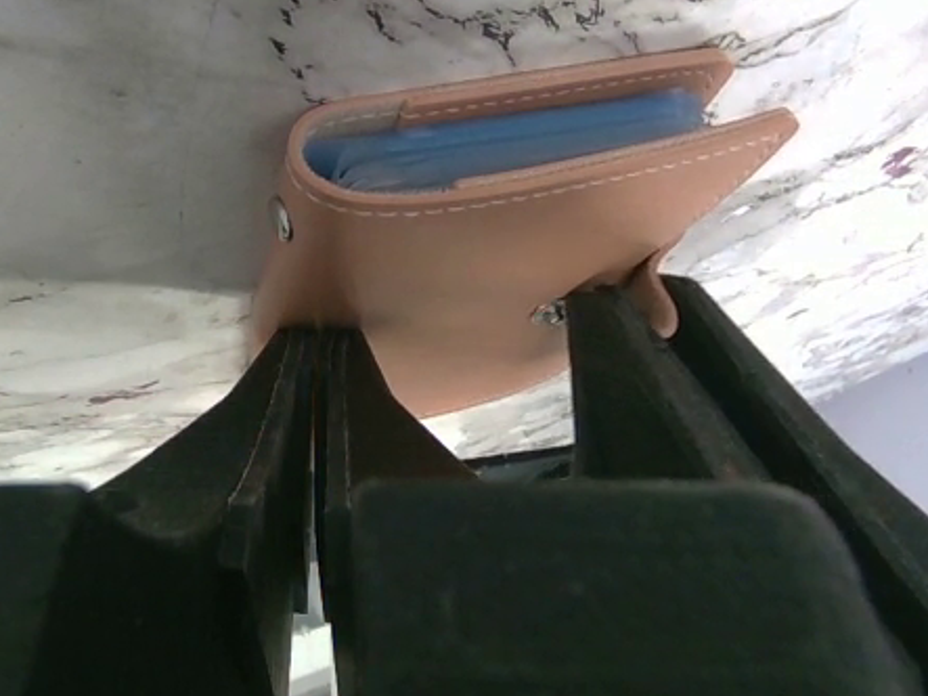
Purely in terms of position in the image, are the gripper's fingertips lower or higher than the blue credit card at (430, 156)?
Lower.
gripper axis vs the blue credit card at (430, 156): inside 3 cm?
no
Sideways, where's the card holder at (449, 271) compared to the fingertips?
0.8 in right.
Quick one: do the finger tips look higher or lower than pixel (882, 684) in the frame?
Higher.
